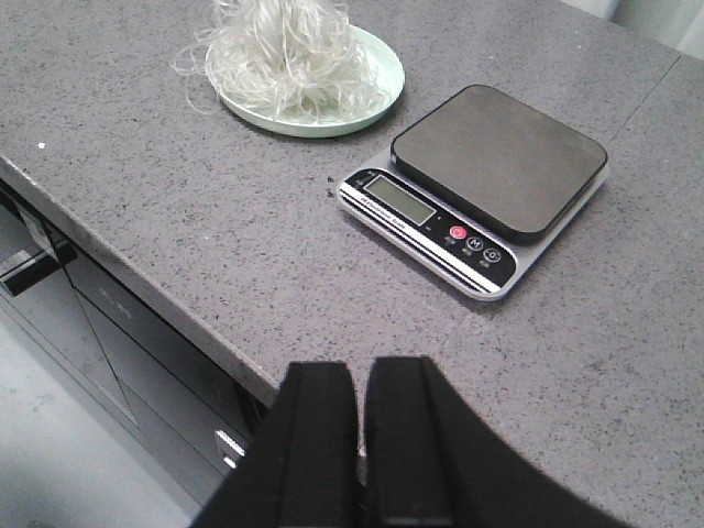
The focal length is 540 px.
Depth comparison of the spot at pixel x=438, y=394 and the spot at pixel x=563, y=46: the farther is the spot at pixel x=563, y=46.
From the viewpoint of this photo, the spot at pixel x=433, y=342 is 35 cm away.
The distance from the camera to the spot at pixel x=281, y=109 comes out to 46 cm.
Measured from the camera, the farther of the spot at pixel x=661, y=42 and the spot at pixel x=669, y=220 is the spot at pixel x=661, y=42.
